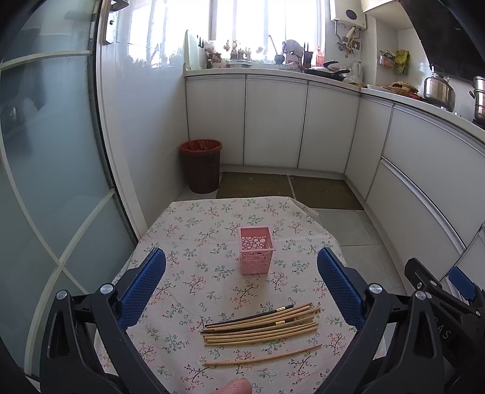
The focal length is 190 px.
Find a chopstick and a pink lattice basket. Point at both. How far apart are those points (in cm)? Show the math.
Chopstick: at (283, 308), depth ≈ 36.4 cm
Pink lattice basket: at (256, 244), depth ≈ 44.9 cm
Offset in the image plane ≈ 15.0 cm
Depth offset = 44.9 − 36.4 = 8.5 cm
Distance = √(offset in the image plane² + depth offset²) = √(15.0² + 8.5²) = 17.2 cm
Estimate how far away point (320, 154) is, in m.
1.273
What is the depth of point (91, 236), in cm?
32.0
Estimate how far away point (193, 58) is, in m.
1.014
